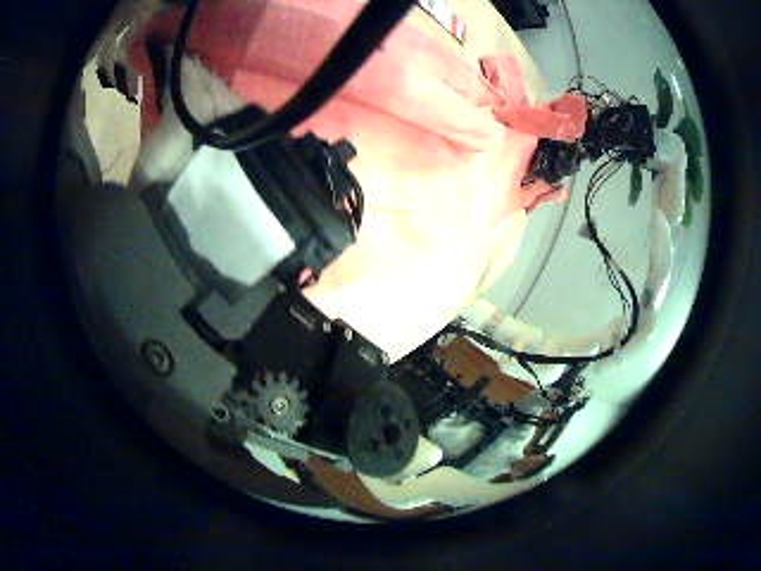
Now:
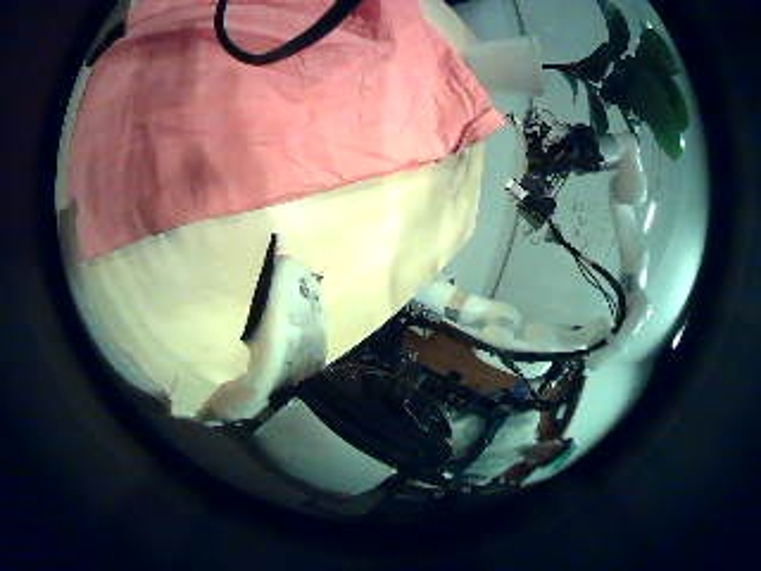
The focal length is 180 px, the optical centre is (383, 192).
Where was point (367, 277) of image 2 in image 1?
[445, 296]
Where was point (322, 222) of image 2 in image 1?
[439, 260]
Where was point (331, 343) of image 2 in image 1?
[403, 346]
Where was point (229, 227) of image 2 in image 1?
[388, 270]
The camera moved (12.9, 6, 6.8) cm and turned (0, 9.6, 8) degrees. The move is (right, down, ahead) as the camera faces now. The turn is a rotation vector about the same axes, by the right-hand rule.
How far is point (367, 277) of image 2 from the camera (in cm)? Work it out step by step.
Same point in image 1: (445, 296)
Lens distortion: too large to triangulate
Estimated depth ~ 28.3 cm
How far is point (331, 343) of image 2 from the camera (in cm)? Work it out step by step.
Same point in image 1: (403, 346)
Lens distortion: too large to triangulate
Estimated depth ~ 25.1 cm
